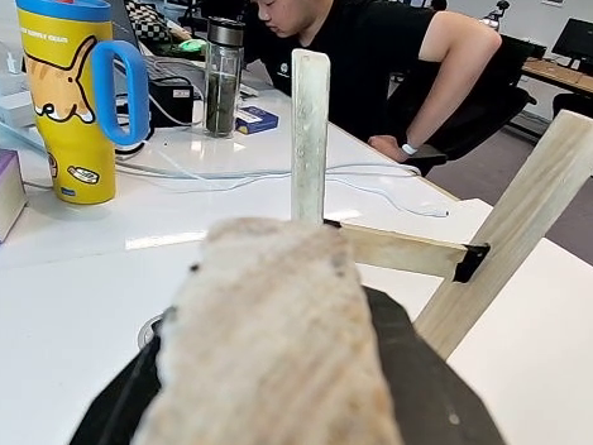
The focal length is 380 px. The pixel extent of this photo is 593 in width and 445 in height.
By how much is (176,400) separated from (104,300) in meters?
0.317

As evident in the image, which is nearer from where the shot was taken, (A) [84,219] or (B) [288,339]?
(B) [288,339]

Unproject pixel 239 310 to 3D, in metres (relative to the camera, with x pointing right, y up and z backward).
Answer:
(-0.011, -0.016, -0.069)

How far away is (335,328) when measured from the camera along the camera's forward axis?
0.067 metres

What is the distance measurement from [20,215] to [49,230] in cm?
4.3

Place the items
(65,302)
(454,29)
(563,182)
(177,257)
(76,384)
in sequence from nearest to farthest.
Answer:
(563,182), (76,384), (65,302), (177,257), (454,29)

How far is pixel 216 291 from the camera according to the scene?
73 mm

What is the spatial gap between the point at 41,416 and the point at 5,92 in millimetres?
471

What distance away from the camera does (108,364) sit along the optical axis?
0.903 ft

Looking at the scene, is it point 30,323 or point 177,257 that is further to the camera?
point 177,257

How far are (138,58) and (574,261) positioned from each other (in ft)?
2.176

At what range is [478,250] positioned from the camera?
21.8 cm

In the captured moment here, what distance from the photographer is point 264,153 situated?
704mm

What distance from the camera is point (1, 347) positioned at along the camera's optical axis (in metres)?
0.269

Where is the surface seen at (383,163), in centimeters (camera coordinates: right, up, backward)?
(17.3, 11.5, -78.7)

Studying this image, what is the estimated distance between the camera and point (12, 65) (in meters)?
0.539

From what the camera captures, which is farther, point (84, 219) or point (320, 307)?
point (84, 219)

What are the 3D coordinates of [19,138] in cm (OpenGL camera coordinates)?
(-38.6, 11.6, -53.8)

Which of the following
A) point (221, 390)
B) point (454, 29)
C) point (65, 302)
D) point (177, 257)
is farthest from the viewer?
point (454, 29)

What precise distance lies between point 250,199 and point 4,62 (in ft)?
2.201

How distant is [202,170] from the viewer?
59.5cm

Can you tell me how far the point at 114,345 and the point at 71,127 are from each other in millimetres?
240

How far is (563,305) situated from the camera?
1.610 feet
